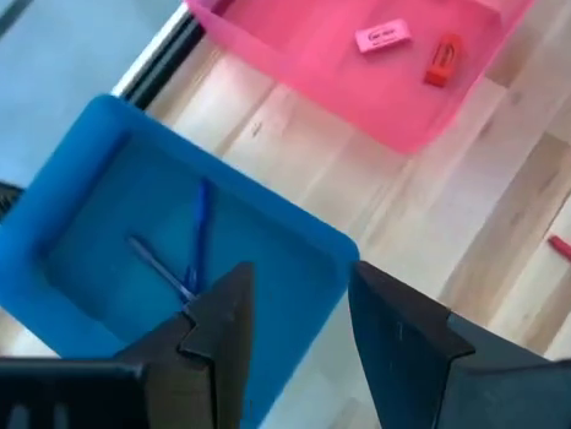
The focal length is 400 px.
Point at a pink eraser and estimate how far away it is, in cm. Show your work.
Position in the image: (387, 34)
Edge pixels: (357, 43), (407, 28)
Apparent size = √((407 - 357)² + (43 - 28)²) = 52 px
Physical size ≈ 4.9 cm
Distance = focal length · physical size / apparent size = 400 · 4.9 / 52 = 37.7 cm
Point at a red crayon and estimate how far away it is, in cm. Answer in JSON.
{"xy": [565, 249], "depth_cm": 31.6}
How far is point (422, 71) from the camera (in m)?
0.366
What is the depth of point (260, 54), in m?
0.359
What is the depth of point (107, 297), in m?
0.359
